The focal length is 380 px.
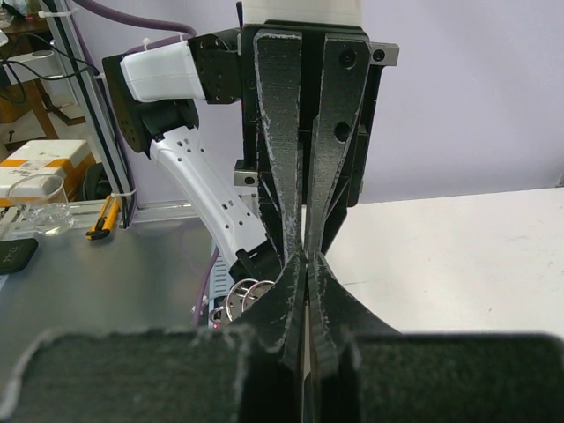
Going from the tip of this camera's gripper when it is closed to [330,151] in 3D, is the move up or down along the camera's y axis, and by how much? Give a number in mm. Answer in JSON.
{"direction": "up", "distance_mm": 48}

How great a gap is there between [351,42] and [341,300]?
0.125 meters

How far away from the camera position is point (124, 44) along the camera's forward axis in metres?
0.611

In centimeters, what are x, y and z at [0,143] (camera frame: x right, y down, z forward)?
(-163.4, -39.8, 233.2)

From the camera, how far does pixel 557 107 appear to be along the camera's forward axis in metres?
0.760

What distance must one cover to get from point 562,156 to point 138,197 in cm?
95.4

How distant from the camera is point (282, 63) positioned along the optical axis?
175 mm

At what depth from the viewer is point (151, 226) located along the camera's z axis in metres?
0.760

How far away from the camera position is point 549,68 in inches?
27.81

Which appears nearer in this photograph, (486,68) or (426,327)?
(426,327)

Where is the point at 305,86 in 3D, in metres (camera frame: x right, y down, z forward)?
(0.012, -0.060, 0.183)

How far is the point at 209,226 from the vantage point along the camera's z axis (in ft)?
1.692

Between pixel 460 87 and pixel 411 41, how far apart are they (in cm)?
14.6

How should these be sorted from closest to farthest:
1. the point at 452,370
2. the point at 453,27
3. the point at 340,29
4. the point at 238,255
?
the point at 452,370 → the point at 340,29 → the point at 238,255 → the point at 453,27

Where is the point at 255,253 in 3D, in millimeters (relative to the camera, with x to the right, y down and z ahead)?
(-35, 56, 511)

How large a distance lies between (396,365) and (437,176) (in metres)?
0.880

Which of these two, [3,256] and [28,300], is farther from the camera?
[3,256]

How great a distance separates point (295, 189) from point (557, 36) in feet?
2.550

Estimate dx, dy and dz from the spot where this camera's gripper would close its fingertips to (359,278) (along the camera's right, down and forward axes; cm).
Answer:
(12.1, 9.4, 48.6)

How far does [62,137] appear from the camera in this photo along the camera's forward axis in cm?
244.1

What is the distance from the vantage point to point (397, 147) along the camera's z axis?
782 millimetres

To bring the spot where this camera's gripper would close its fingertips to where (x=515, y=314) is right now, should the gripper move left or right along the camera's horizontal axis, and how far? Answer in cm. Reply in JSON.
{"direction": "right", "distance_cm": 35.7}

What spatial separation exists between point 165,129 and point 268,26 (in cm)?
35.5

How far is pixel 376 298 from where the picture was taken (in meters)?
0.601

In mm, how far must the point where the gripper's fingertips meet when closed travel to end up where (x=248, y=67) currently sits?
106

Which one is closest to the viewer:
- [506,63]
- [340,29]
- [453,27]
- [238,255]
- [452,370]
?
[452,370]

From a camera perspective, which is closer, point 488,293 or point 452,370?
point 452,370
